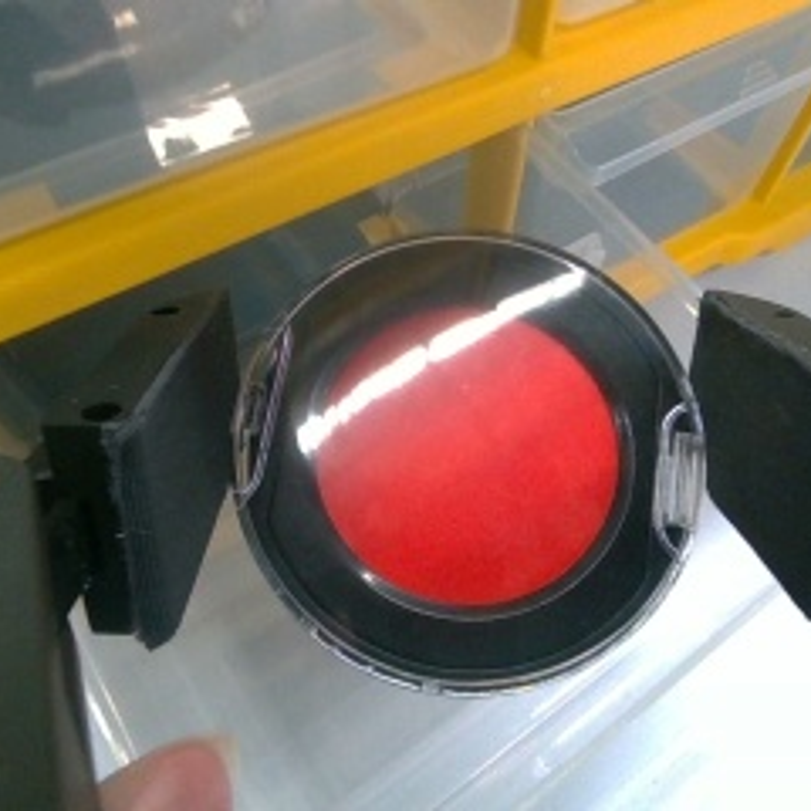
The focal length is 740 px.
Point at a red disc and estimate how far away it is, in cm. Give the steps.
Position in the image: (457, 434)
Edge pixels: (361, 352), (574, 565)
Size in the image = √((574 - 361)² + (565 - 352)²) = 301 px
True size ≈ 3.6 cm
Distance = focal length · true size / size in the image = 740 · 3.6 / 301 = 8.9 cm
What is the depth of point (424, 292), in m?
0.093
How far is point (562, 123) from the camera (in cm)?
15.6
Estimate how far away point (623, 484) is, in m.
0.088
